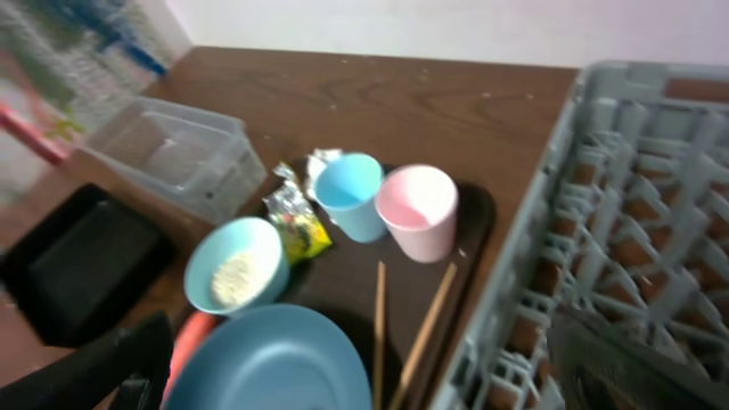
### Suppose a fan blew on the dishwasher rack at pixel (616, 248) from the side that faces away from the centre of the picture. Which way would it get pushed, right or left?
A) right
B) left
B

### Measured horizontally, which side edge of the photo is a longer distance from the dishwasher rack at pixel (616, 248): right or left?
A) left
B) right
A

